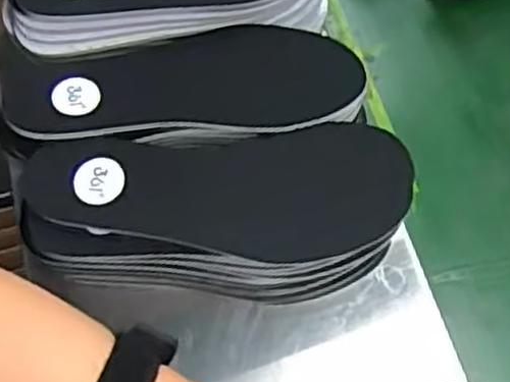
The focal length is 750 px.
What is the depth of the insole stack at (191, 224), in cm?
44.0
